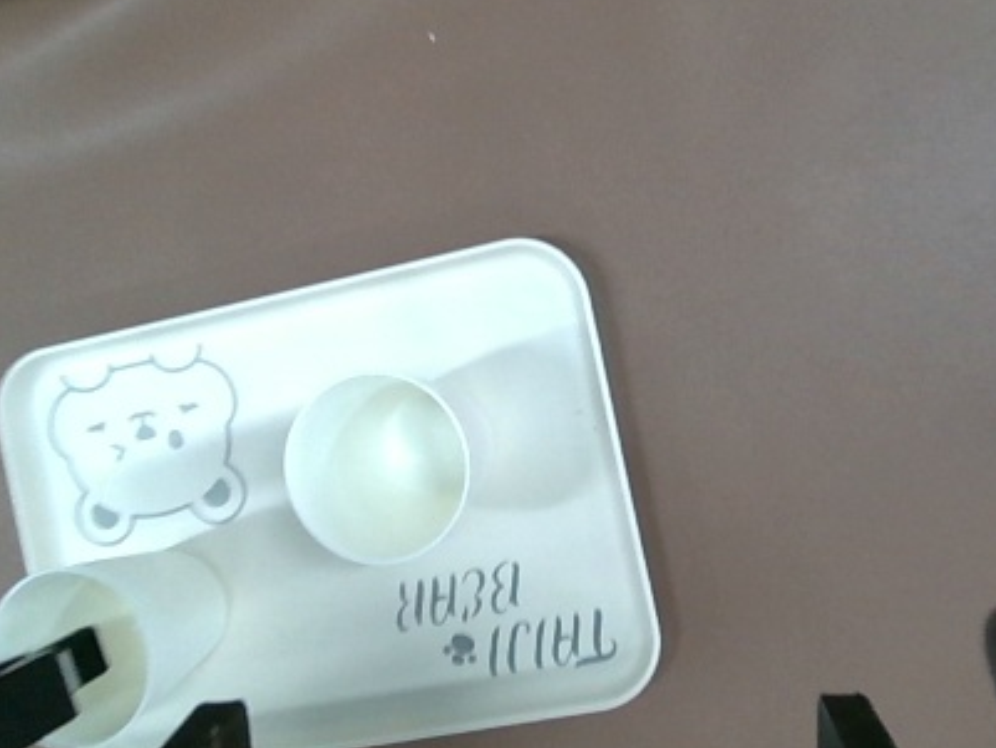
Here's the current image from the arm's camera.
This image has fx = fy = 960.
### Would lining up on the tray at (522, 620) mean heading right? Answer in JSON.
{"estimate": false}

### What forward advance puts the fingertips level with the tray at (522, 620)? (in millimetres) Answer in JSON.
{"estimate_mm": 282}

